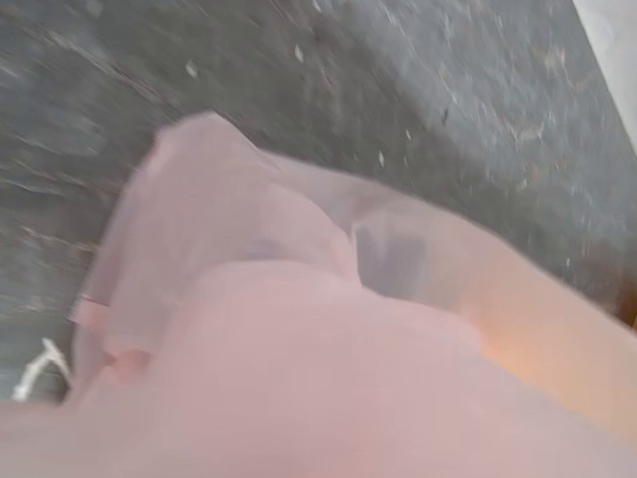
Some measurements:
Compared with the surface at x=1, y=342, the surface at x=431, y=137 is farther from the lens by 6.3 inches.
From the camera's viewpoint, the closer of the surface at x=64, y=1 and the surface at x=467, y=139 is the surface at x=64, y=1.
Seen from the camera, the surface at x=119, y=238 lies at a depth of 6.1 inches.
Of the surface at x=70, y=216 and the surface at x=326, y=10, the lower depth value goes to the surface at x=70, y=216.
